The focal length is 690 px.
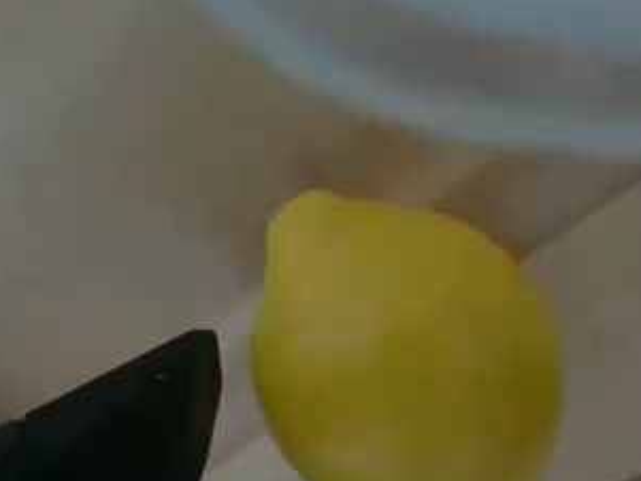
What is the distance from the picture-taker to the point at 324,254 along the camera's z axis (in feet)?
0.349

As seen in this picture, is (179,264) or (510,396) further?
(179,264)

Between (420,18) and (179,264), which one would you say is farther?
(179,264)

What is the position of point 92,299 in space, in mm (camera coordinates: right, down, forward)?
(-41, 11, 131)

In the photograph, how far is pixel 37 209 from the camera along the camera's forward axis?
125 millimetres

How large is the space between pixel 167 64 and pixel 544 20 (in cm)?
5.8

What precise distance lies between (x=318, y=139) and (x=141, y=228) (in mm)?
35

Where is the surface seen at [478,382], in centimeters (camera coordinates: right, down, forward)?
(2.4, 2.1, 10.1)

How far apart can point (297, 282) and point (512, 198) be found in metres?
0.038

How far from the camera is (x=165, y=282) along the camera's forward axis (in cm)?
12.7

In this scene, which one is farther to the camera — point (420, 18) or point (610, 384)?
point (610, 384)

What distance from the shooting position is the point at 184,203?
0.120 m

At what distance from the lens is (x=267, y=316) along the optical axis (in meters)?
0.112

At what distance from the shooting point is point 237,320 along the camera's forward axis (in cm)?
12.8

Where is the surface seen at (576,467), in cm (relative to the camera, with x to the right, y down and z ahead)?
(5.1, 4.5, 13.2)

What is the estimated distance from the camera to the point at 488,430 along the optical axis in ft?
0.335

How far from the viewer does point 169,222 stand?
0.401ft

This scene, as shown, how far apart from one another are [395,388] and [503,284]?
2.4cm

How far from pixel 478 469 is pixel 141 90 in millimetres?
79

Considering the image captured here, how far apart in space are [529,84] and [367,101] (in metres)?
0.025

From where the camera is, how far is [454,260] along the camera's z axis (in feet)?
0.342
